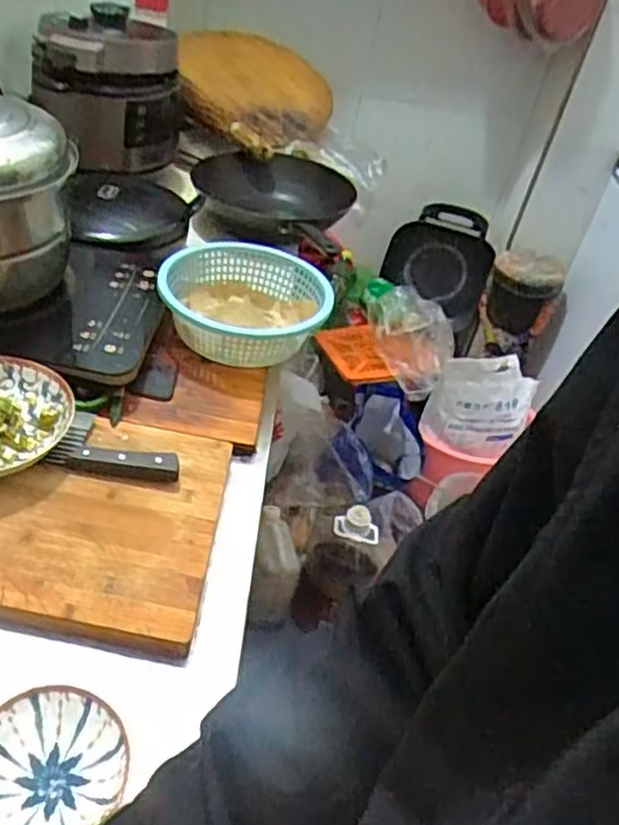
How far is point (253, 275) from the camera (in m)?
0.965
